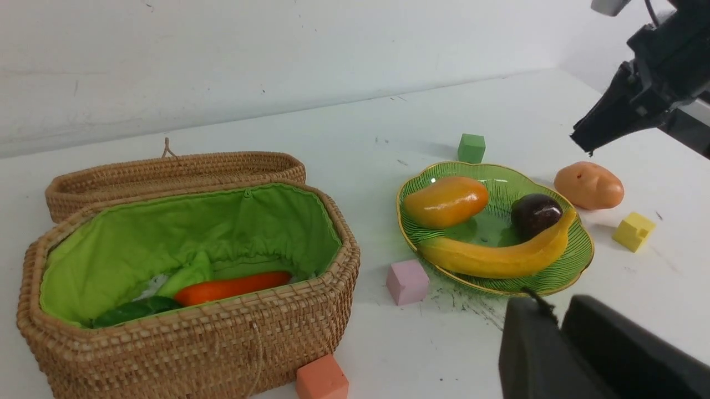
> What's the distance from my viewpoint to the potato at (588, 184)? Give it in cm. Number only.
69.1
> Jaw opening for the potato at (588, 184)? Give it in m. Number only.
0.062
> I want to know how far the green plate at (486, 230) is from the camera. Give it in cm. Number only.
66.0
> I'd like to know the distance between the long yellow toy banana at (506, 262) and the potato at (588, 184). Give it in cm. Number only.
21.1
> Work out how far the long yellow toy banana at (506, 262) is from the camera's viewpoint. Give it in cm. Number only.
57.1
